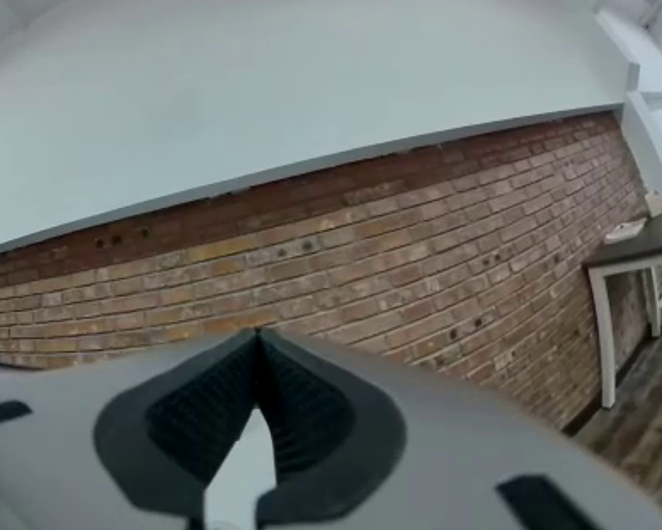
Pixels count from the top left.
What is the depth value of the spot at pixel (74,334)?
651 millimeters

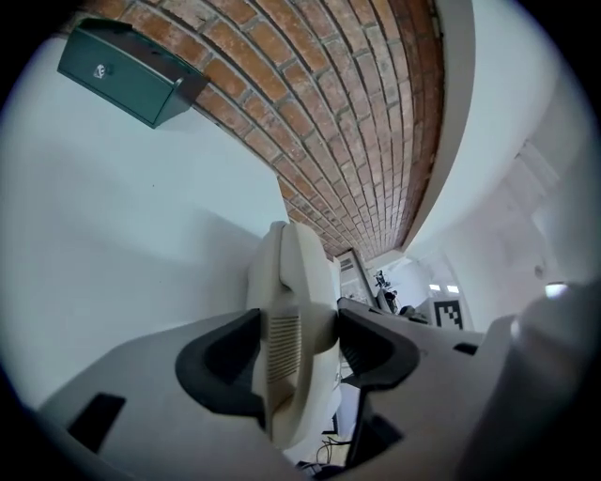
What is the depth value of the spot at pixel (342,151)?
434 millimeters

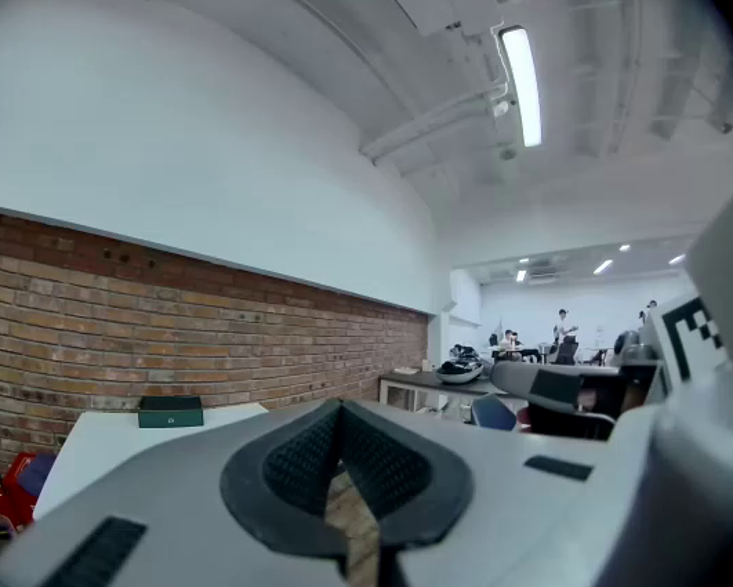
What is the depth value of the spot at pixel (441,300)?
2980 millimeters

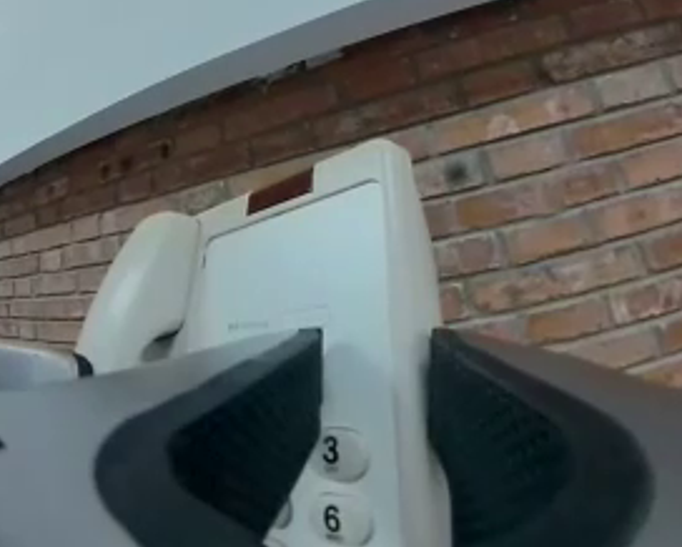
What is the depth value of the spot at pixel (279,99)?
599 millimeters

